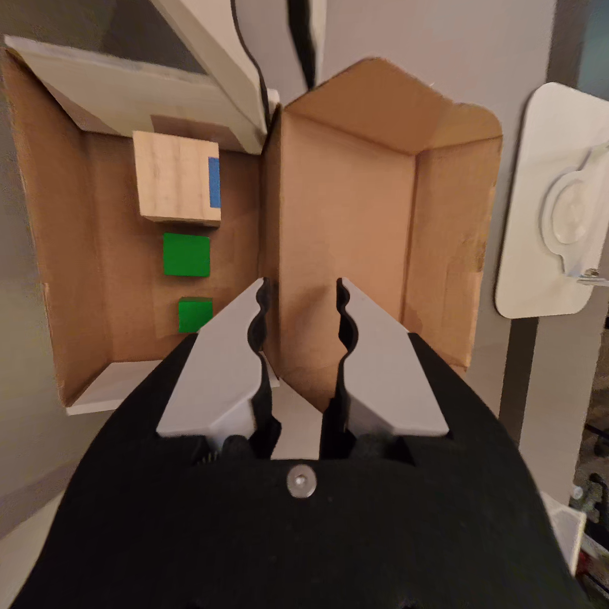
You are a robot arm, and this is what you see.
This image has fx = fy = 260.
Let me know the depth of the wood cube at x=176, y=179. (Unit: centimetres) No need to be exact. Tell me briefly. The wood cube at x=176, y=179 is at a depth of 13 centimeters.
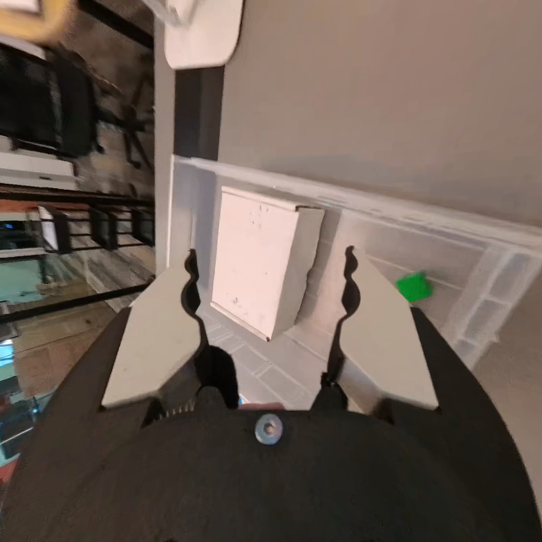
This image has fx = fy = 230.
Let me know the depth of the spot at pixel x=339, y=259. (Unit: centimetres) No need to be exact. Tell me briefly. The spot at pixel x=339, y=259 is at a depth of 25 centimeters.
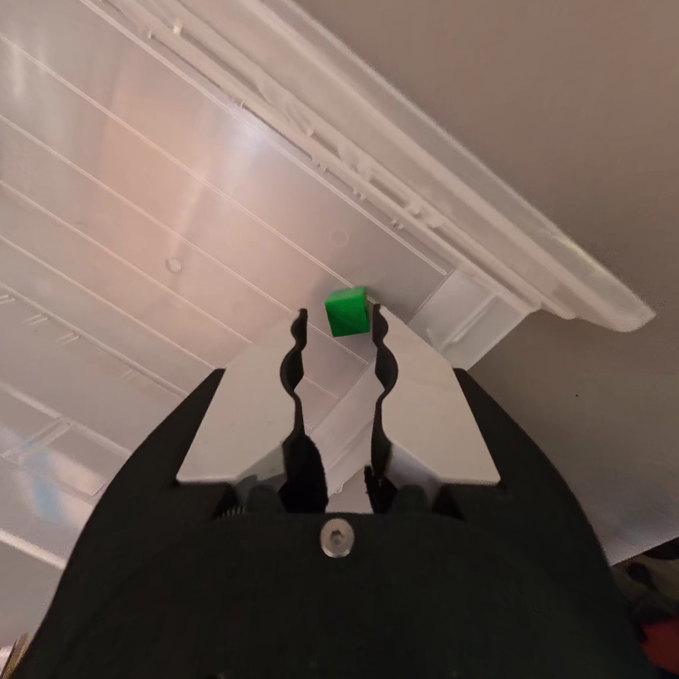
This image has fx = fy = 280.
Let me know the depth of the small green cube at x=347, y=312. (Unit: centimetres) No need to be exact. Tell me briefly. The small green cube at x=347, y=312 is at a depth of 14 centimeters.
